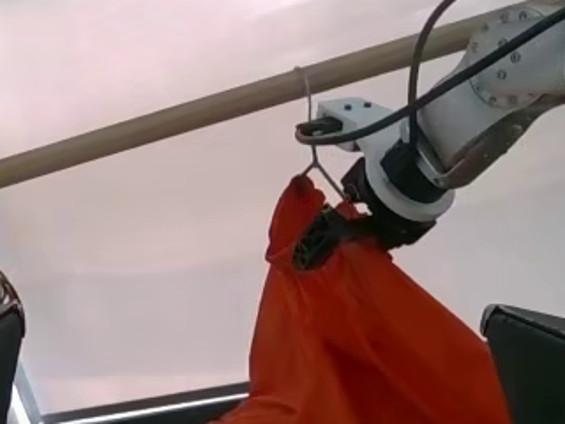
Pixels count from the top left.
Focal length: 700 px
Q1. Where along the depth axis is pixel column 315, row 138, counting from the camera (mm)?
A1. About 536 mm

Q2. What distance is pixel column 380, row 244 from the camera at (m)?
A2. About 0.560 m

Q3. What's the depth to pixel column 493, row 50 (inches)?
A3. About 17.3 in

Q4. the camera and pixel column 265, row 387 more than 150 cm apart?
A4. Nope

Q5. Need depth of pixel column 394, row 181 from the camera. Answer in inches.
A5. About 20.2 in

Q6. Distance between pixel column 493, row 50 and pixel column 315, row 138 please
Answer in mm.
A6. About 144 mm

